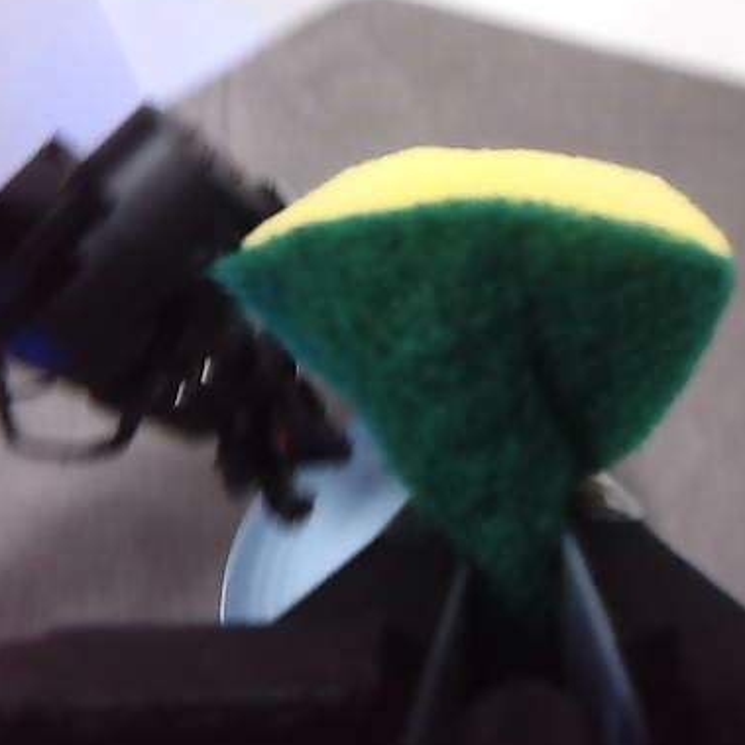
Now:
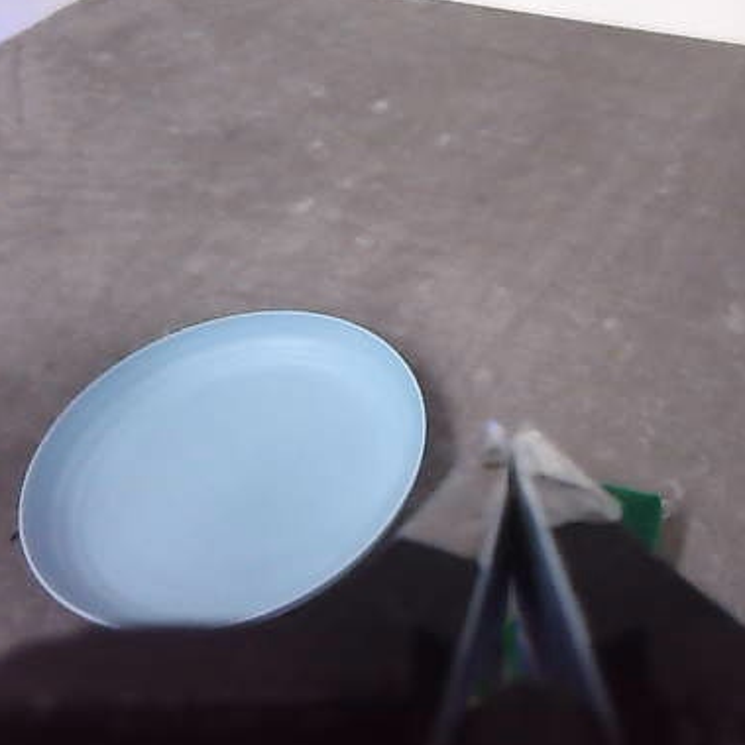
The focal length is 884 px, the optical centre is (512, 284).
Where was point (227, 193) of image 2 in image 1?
hidden
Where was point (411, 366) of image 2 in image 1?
hidden
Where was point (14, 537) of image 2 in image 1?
hidden
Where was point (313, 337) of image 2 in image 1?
hidden
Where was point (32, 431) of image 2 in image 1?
[236, 523]
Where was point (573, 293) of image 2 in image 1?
out of view
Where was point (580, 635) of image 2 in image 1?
on the gripper
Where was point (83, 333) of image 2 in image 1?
hidden
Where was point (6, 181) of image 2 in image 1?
hidden
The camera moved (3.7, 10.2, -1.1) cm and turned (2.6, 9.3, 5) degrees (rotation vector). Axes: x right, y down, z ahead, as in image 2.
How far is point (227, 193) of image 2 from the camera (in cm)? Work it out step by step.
In image 1: hidden, so can't triangulate
Depth by eye: about 66.9 cm
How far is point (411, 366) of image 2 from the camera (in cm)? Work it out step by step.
In image 1: hidden, so can't triangulate
Depth by eye: about 52.2 cm
